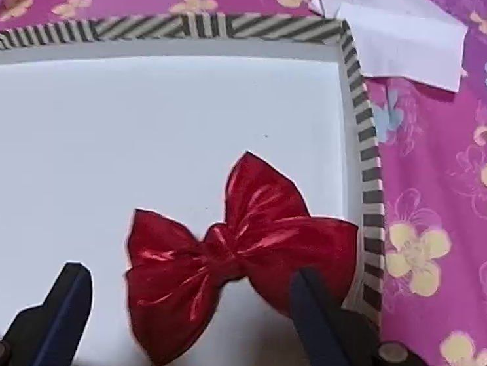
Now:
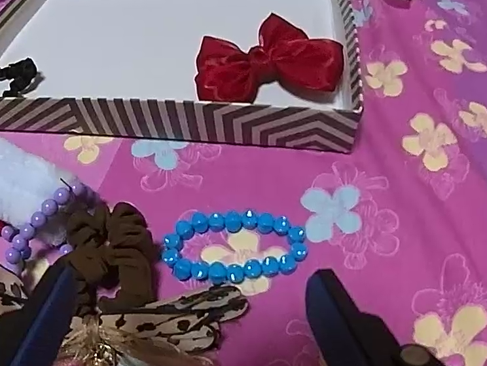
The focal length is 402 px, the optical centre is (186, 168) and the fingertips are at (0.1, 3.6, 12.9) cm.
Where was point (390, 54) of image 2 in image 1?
[427, 214]
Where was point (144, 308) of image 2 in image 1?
out of view
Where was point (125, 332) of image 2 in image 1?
out of view
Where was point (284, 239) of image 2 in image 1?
out of view
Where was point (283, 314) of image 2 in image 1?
out of view
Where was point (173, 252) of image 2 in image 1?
out of view
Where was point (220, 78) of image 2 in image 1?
[159, 286]
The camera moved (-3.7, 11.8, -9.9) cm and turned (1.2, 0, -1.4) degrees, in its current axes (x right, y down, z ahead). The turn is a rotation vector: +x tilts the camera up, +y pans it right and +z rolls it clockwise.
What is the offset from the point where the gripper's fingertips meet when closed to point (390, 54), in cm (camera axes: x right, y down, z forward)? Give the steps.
Match in image 1: (427, 214)
Lens distortion: too large to triangulate
Depth: about 27.5 cm
Right of the camera: about 15.9 cm
Down from the camera: about -8.8 cm
Offset = (right, down, depth) - fingertips = (15.9, -8.8, 27.5) - (0.1, 3.6, 12.9) = (15.8, -12.4, 14.6) cm
Would the fingertips close on that exact spot? no
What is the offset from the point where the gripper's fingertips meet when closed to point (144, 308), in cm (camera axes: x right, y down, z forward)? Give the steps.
Match in image 1: out of view, so can't triangulate
Depth: about 17.8 cm
Right of the camera: about -2.0 cm
Down from the camera: about 6.5 cm
Offset = (right, down, depth) - fingertips = (-2.0, 6.5, 17.8) - (0.1, 3.6, 12.9) = (-2.1, 2.9, 4.9) cm
Would the fingertips close on that exact spot? no
